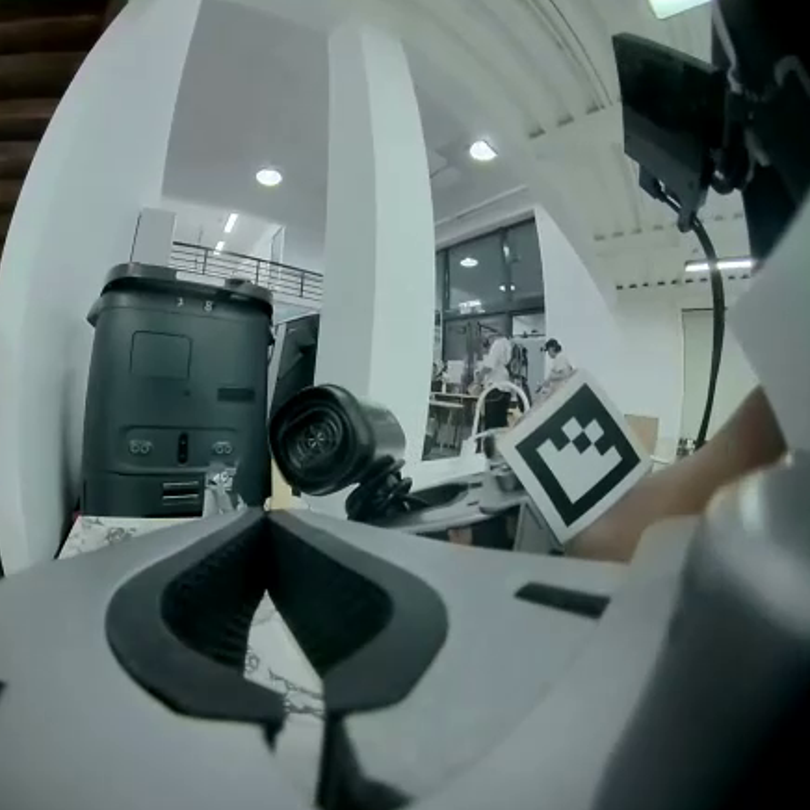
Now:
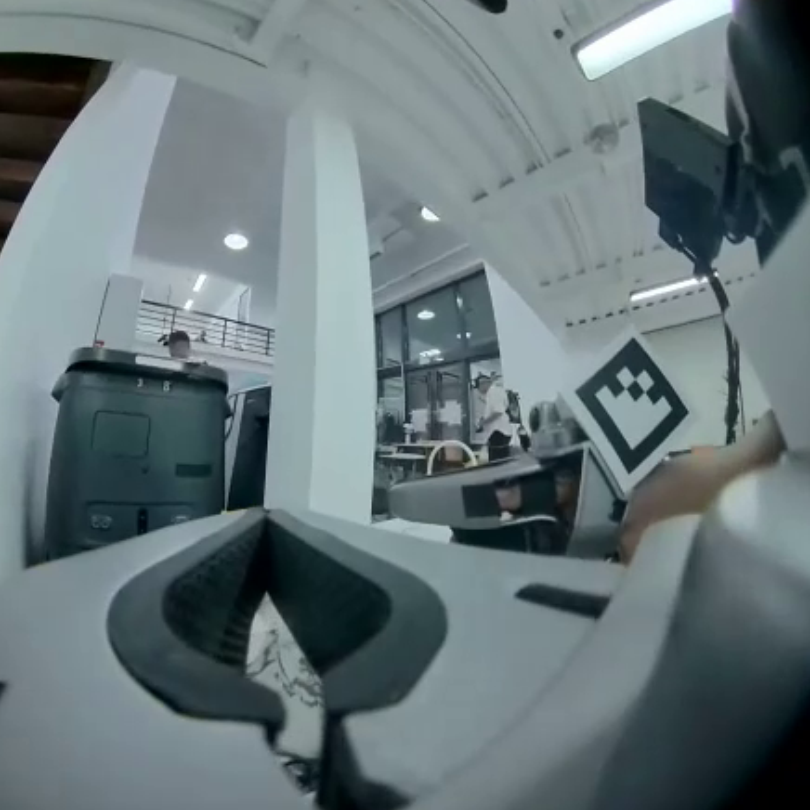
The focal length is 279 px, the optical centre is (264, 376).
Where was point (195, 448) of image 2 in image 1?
[238, 372]
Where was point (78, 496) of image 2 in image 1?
[117, 421]
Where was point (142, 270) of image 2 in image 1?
[172, 207]
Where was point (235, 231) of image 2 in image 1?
[268, 166]
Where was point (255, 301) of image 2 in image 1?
[290, 242]
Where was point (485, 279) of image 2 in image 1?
[535, 228]
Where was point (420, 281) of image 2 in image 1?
[466, 225]
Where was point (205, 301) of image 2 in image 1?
[237, 243]
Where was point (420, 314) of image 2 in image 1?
[463, 261]
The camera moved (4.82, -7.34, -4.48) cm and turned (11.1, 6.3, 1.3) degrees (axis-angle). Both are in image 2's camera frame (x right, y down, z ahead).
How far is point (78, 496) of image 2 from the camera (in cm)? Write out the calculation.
Match in image 1: (117, 421)
Lens distortion: too large to triangulate
Depth ~ 65.1 cm
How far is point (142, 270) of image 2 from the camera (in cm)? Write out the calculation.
Match in image 1: (172, 207)
Lens distortion: too large to triangulate
Depth ~ 583.5 cm
